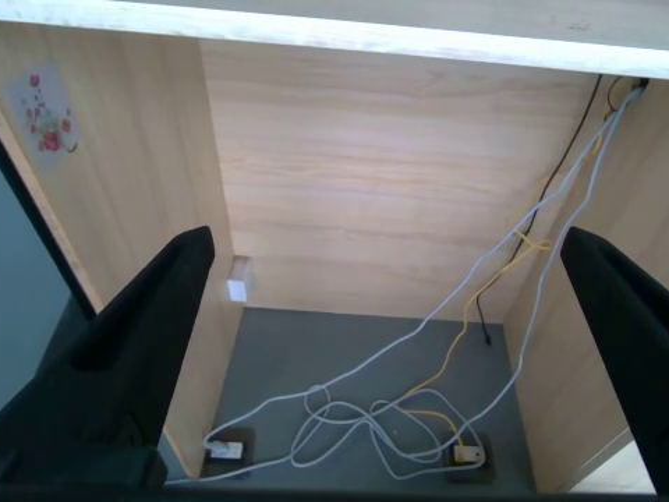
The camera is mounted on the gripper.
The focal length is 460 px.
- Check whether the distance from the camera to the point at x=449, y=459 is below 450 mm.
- No
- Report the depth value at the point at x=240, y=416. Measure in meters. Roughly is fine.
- Roughly 1.10 m.
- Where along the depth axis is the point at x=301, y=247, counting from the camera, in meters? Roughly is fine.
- Depth: 1.12 m.
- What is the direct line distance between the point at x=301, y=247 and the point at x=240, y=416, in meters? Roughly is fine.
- Somewhere around 0.42 m.
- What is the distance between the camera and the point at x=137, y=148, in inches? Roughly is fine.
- I'd say 24 in.
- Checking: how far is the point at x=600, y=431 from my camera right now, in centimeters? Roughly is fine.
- Maybe 80 cm.
